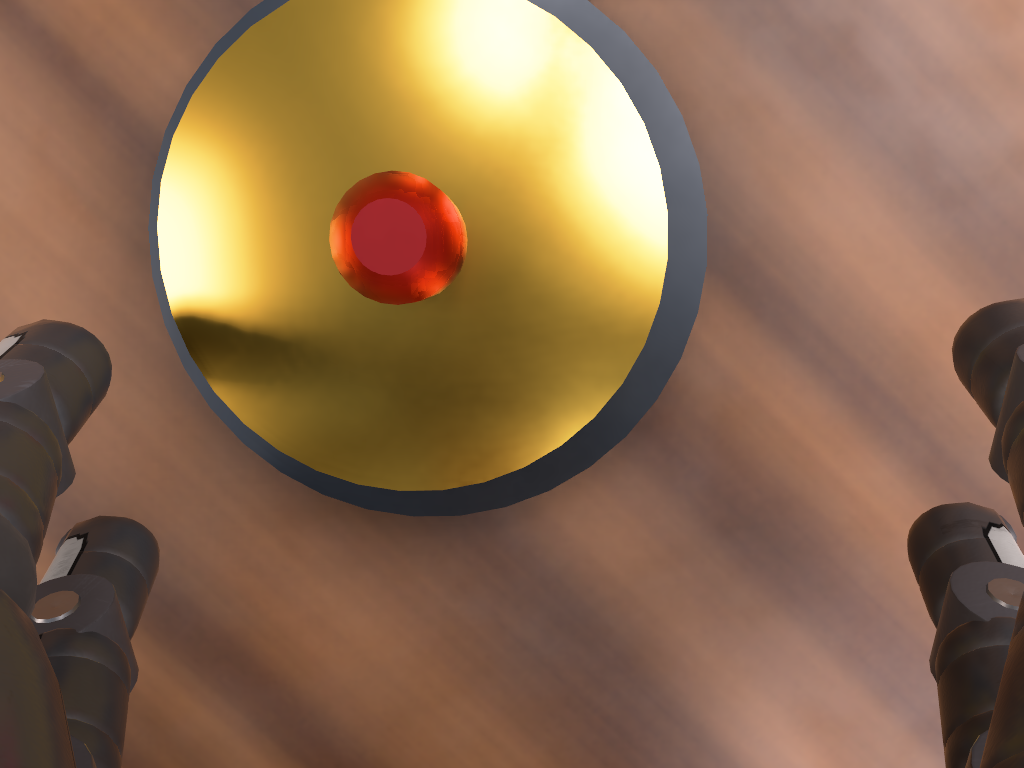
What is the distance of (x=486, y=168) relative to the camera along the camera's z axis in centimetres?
13.3

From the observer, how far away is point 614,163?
135mm

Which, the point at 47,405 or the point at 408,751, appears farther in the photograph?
the point at 408,751

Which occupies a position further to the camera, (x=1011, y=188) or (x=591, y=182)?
(x=1011, y=188)

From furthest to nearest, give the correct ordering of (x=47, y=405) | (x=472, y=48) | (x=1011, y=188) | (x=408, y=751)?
(x=408, y=751) > (x=1011, y=188) > (x=472, y=48) > (x=47, y=405)

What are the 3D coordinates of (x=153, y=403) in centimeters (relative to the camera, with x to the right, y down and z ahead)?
(-7.9, 0.4, 17.9)

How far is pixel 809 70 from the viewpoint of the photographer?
0.543 feet

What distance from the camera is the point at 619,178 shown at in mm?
135

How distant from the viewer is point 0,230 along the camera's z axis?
174 mm

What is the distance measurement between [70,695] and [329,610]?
0.082 meters

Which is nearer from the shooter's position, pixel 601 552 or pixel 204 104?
pixel 204 104

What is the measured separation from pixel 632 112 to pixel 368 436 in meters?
0.071

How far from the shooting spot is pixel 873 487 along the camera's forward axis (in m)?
0.177

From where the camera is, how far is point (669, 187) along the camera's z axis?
15.6cm

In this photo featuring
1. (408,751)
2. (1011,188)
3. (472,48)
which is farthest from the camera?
(408,751)

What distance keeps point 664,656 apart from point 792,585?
0.033 m

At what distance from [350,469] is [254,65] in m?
0.070

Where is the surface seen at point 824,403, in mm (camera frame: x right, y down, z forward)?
(68, 4, 175)

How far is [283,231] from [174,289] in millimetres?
23

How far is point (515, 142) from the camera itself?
0.434 feet

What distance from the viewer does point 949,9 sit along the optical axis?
0.536ft

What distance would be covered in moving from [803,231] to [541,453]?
0.076 m

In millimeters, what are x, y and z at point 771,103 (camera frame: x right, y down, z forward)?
(54, -58, 167)
